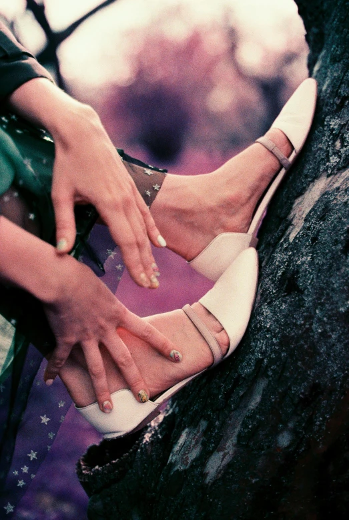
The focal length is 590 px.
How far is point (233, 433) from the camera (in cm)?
53.1
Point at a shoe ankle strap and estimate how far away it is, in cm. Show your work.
Pixel: (205, 334)
Endpoints: (187, 303), (221, 360)
Size in pixels = √((221 - 187)² + (360 - 303)²) = 66 px
True size ≈ 6.5 cm
Depth = focal length × true size / size in pixels = 590 × 6.5 / 66 = 58.1 cm
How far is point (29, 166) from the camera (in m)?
0.518
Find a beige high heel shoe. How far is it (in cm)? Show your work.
Pixel: (297, 138)
Endpoints: (209, 277), (315, 82)
Size in pixels = √((315 - 209)² + (277 - 82)²) = 222 px
True size ≈ 24.3 cm
Depth = focal length × true size / size in pixels = 590 × 24.3 / 222 = 64.6 cm
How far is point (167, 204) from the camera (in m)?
0.632
